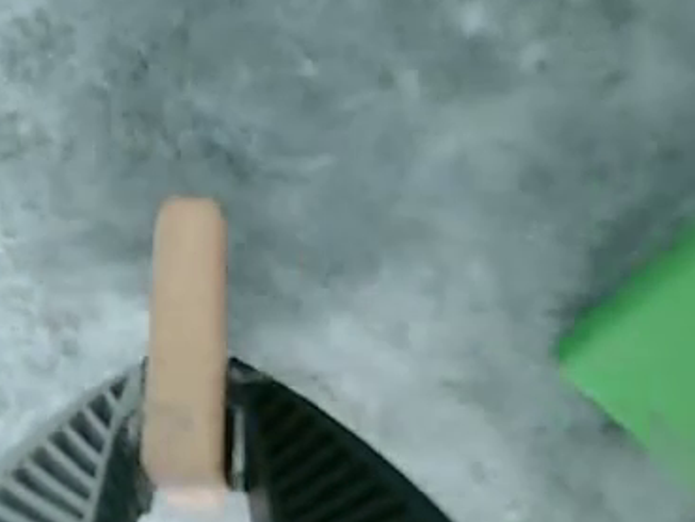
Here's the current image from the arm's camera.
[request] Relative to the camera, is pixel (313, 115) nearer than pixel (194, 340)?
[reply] No.
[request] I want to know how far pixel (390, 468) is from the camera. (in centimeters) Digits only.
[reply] 10.9
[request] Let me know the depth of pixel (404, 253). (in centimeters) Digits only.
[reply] 14.8
